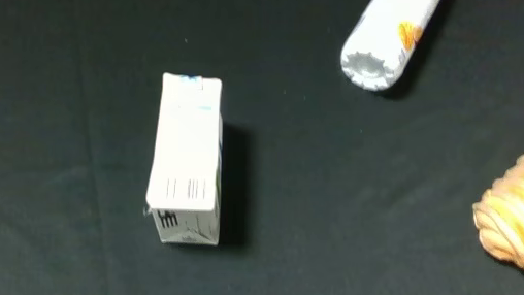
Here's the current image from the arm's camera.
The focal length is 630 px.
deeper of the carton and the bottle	the bottle
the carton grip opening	4.3 centimeters
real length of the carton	11.7 centimeters
